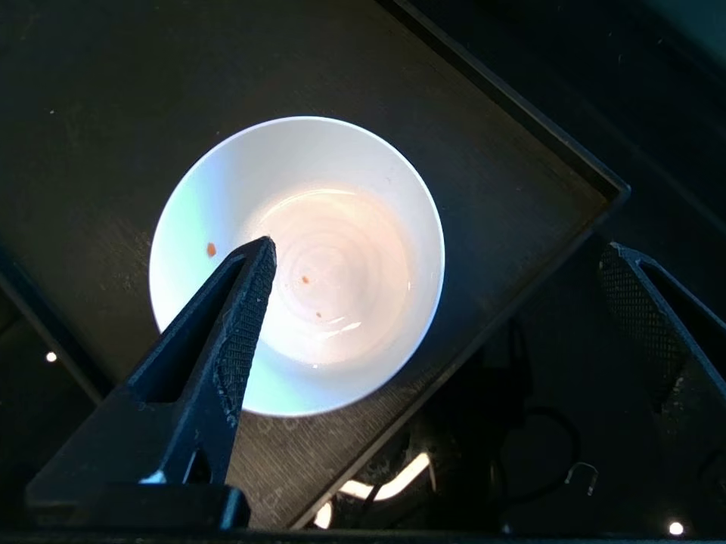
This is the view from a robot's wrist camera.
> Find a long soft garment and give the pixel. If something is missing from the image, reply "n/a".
n/a
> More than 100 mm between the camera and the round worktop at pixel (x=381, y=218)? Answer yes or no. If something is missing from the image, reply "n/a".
n/a
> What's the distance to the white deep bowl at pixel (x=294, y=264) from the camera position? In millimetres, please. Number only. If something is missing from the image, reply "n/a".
242
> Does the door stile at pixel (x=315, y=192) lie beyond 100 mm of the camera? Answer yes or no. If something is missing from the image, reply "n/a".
n/a
